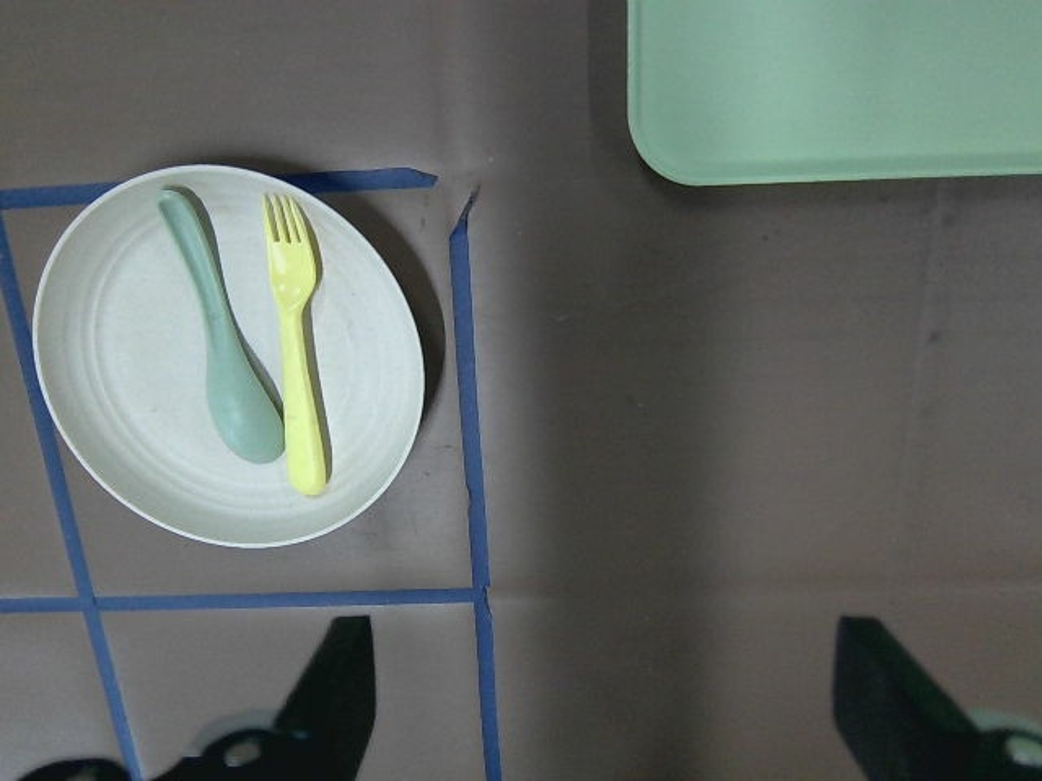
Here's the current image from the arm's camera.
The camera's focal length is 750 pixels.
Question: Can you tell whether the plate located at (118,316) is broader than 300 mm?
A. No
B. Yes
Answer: A

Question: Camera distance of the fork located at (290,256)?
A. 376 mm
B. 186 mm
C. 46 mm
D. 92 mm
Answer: A

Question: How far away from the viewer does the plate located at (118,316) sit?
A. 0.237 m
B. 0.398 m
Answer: B

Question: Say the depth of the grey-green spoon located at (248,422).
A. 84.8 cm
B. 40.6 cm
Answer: B

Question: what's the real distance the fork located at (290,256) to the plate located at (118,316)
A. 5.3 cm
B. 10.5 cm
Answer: B

